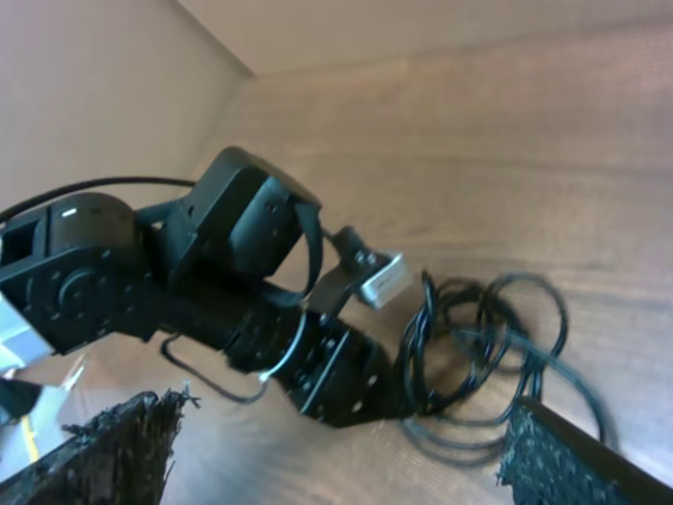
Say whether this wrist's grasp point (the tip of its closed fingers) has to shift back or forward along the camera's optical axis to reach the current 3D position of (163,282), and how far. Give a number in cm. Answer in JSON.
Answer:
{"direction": "forward", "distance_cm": 16.6}

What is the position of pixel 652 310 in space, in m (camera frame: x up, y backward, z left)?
(-0.043, -0.328, -0.233)

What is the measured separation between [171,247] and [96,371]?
74.2 centimetres

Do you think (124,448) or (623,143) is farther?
(623,143)

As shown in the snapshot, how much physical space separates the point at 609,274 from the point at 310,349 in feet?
0.804

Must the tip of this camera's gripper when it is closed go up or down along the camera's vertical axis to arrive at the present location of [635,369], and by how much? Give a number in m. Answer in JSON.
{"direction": "down", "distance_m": 0.050}

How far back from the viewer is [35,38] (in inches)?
29.31

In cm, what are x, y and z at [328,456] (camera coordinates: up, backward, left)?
(-20.5, -45.6, 0.8)

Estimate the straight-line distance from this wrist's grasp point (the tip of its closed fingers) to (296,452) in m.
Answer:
0.430

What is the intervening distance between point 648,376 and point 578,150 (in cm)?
21.2

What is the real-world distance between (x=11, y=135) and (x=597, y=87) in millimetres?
862

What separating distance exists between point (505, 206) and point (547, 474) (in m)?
0.400

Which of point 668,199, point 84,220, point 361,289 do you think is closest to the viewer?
point 84,220

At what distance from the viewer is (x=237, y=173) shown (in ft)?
0.839

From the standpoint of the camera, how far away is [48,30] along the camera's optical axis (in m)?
0.752

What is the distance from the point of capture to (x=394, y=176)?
1.858 feet

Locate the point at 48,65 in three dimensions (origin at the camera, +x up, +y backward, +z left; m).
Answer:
(0.316, -0.765, 0.485)

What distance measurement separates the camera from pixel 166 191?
3.139ft

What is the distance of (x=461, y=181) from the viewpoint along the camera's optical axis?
1.624 feet

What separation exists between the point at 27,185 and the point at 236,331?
0.711 metres

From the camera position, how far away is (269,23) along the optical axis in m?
0.752

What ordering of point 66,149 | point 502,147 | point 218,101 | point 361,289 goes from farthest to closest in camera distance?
point 218,101, point 66,149, point 502,147, point 361,289

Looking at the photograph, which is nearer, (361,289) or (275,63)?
(361,289)

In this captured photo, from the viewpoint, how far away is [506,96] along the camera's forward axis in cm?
50.5

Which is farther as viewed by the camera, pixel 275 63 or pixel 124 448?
pixel 275 63

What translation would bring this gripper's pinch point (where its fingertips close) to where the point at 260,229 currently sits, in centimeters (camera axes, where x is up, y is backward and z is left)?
(4.8, -17.5, 4.6)

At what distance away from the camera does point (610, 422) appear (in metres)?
0.317
